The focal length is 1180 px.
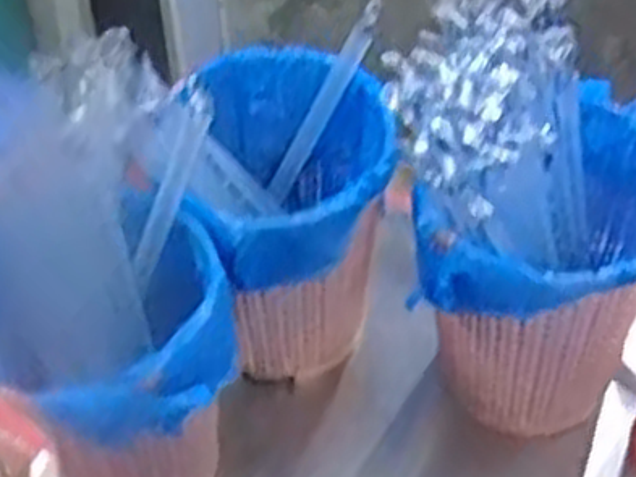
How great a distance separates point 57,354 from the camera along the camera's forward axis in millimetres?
652

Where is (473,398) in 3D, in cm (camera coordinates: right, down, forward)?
(9.6, 9.9, 73.0)

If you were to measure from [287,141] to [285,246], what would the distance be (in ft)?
0.45

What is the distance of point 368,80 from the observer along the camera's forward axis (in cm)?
70.0

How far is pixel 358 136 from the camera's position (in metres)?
0.72

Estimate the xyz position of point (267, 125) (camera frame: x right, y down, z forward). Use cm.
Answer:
(-3.2, -7.2, 75.1)

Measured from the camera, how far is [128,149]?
0.62 meters

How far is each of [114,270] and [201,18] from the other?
1.35 metres

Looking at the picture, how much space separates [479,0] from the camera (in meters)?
0.62

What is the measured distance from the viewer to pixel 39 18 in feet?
5.17

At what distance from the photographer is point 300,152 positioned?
0.74 metres

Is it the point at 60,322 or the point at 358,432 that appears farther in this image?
the point at 358,432

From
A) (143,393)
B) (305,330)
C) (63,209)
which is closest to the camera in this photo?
(143,393)

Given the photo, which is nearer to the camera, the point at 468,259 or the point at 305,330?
the point at 468,259

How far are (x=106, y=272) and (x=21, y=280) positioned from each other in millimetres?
49

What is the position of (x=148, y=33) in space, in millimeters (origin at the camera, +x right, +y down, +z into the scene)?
(-296, -357, 2051)

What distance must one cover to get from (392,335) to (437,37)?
0.23 metres

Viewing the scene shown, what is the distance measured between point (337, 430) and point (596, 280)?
23.6 cm

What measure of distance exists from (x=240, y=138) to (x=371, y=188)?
0.14 metres

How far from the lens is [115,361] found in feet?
2.12

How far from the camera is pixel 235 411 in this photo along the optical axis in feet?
2.47

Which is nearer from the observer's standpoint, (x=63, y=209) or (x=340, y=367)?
(x=63, y=209)

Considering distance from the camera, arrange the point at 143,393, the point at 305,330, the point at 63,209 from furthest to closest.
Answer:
the point at 305,330 > the point at 63,209 > the point at 143,393
